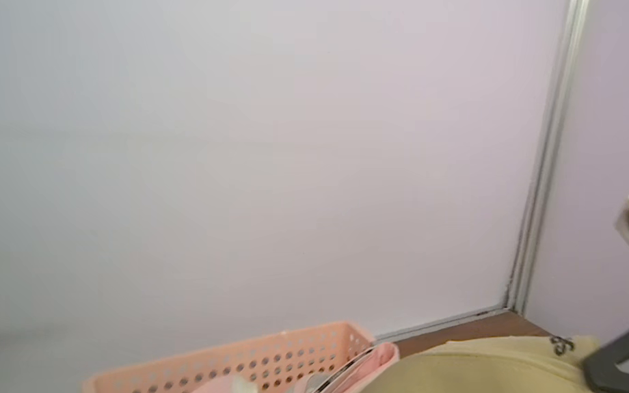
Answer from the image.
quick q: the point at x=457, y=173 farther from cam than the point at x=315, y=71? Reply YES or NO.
YES
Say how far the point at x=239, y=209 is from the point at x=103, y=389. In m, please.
0.224 meters
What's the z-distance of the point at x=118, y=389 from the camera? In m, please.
0.493 meters
